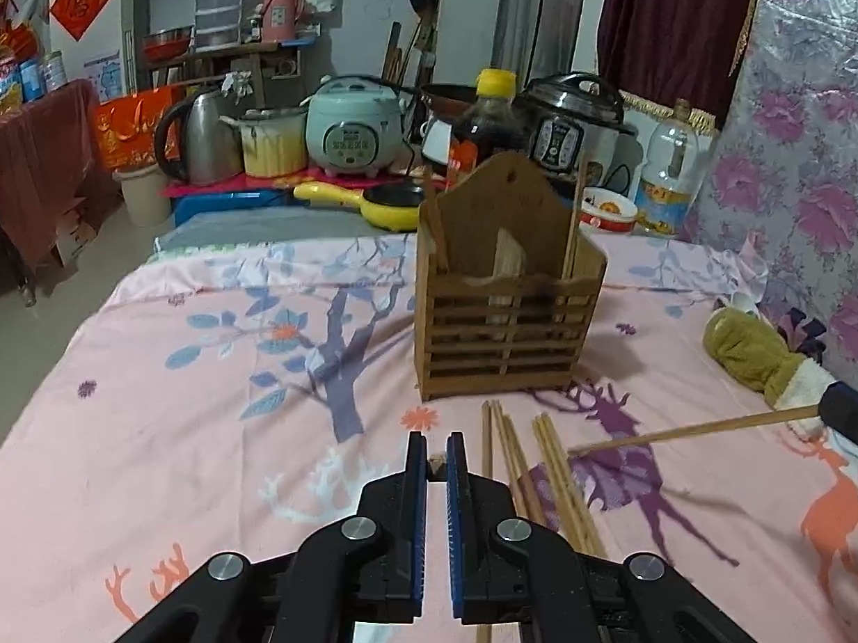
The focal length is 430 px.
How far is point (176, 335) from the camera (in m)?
0.40
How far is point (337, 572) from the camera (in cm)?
6.2
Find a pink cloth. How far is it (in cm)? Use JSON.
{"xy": [200, 418], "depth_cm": 31.5}
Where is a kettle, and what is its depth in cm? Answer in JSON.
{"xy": [208, 142], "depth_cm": 79.0}
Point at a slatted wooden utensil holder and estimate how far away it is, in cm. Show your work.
Position in the image: (490, 333)
Edge pixels: (509, 391), (513, 153)
Size in pixels = √((513 − 509)² + (391 − 153)²) = 238 px
Actual size ≈ 20.4 cm
Depth = focal length × actual size ÷ size in pixels = 430 × 20.4 ÷ 238 = 36.9 cm
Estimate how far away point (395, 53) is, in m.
1.94
